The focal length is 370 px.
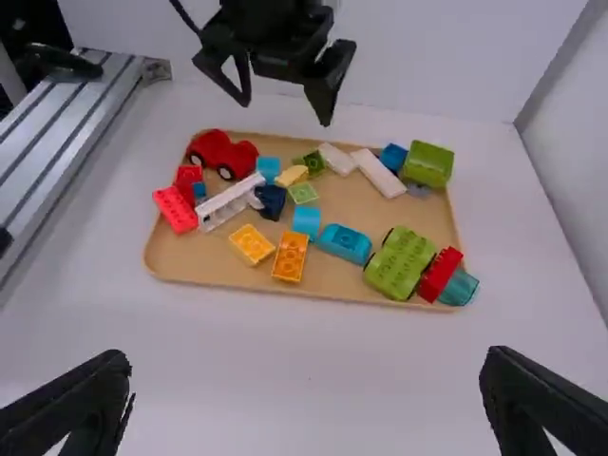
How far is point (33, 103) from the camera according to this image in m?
0.528

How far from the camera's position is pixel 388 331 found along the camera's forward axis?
40.6 cm

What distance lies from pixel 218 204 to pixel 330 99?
0.183 metres

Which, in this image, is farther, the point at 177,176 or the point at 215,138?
the point at 215,138

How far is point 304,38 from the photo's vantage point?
0.296 meters

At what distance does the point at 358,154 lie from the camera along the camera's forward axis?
1.840 ft

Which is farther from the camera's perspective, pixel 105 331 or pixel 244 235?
pixel 244 235

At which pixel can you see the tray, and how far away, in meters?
[332,288], 0.429 meters

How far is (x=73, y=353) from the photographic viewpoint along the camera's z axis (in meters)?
0.358

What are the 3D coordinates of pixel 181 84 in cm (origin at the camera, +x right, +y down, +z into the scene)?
(-21.9, -26.4, 66.0)

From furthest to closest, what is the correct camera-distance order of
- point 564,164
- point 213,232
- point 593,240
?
point 564,164 > point 593,240 > point 213,232

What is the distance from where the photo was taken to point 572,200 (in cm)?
55.2

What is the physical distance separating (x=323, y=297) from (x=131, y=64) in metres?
0.510

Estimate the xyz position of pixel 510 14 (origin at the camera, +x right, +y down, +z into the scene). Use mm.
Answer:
(304, -323, 546)

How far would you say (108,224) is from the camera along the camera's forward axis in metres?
0.456

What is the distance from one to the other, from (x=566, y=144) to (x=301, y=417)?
0.566 m

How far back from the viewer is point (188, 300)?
404 mm

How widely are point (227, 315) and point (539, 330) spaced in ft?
1.166
